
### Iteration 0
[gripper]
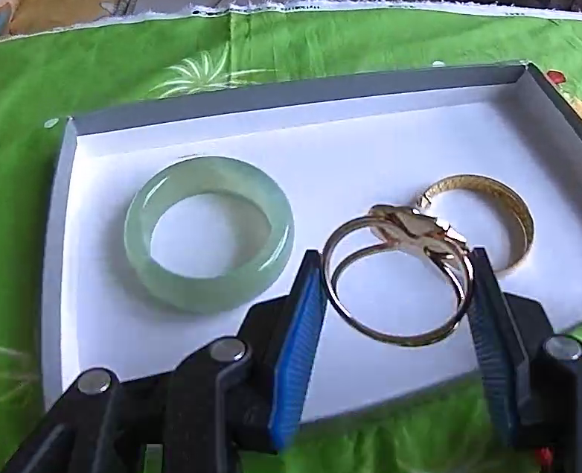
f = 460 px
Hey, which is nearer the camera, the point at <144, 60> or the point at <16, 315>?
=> point at <16, 315>
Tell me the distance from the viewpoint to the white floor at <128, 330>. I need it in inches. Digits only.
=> 7.5

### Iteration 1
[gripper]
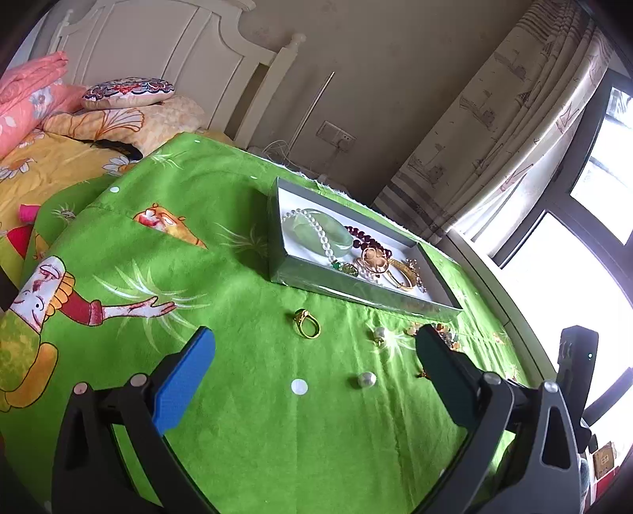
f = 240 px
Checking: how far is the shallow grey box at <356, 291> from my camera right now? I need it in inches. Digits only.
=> 9.2
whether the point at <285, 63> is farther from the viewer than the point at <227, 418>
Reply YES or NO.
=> YES.
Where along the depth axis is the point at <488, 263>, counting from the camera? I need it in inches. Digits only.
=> 27.5

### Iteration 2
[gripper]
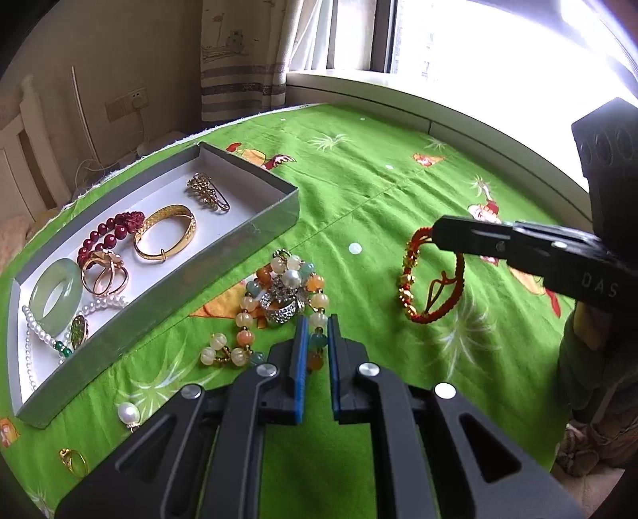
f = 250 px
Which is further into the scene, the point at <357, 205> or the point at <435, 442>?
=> point at <357, 205>
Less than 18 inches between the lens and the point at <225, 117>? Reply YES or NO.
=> NO.
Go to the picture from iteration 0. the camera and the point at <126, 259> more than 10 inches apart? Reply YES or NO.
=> NO.
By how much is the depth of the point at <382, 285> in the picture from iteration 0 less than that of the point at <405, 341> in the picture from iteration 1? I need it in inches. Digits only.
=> 1.5
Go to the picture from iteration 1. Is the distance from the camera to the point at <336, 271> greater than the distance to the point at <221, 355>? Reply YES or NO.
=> YES.
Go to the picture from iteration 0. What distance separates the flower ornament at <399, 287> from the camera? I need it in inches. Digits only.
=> 8.0
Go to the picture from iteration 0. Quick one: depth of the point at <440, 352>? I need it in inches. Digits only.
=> 7.3
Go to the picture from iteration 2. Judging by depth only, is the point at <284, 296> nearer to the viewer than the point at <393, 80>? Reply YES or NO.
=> YES.
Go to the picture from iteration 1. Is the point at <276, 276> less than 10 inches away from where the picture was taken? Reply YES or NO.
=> YES.
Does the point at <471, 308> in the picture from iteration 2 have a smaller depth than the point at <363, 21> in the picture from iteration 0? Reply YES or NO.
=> YES.
